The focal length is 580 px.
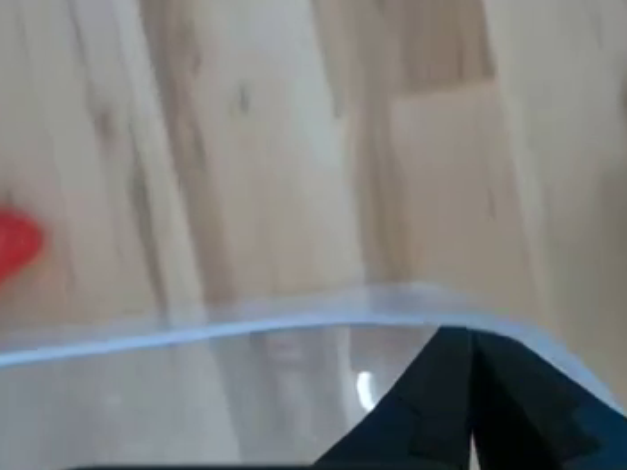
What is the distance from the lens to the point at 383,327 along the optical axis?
0.15 m

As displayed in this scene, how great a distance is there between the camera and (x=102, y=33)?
0.16 meters

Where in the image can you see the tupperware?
(106, 458)

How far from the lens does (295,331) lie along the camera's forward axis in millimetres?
158

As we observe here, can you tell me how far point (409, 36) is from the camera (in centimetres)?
14.7

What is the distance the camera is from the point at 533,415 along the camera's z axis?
6.4 cm

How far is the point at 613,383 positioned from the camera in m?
0.14

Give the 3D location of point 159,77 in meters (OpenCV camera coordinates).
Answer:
(-0.038, -0.040, 0.159)

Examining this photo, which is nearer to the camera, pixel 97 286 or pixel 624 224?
pixel 624 224

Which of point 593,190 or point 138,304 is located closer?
point 593,190

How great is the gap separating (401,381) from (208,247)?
0.301 ft

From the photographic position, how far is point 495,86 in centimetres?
14.4

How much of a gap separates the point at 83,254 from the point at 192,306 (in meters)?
0.03

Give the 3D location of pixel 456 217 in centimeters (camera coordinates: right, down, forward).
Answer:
(3.8, -0.5, 14.8)

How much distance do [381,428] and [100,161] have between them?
12.3cm

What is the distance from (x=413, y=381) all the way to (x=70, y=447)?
0.417ft

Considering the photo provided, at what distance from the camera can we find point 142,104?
0.525 feet

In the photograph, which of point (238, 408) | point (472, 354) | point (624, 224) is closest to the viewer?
point (472, 354)
